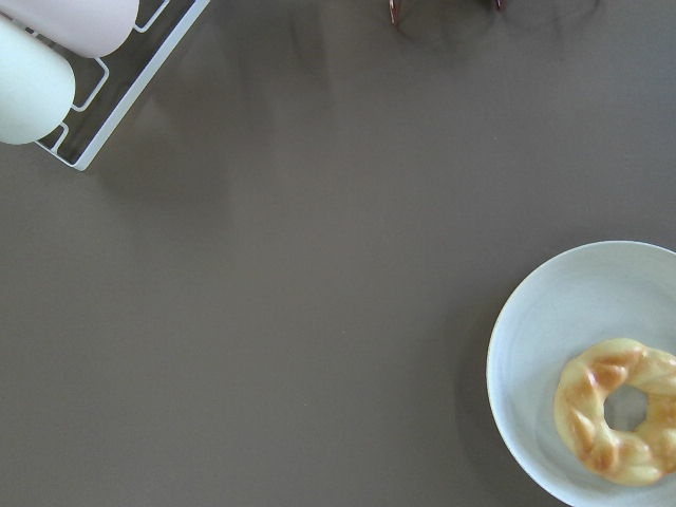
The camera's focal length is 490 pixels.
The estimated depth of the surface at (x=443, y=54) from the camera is 41.4 cm.
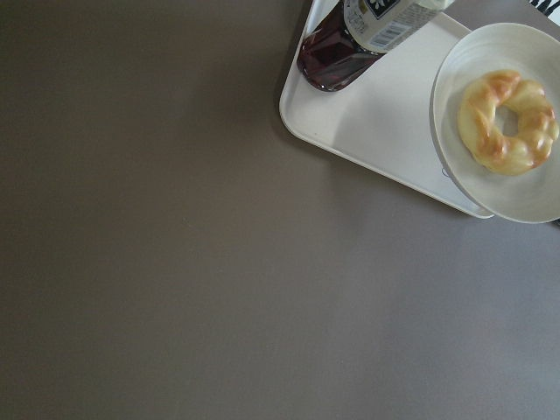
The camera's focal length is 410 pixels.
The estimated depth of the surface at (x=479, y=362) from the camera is 48.7 cm.
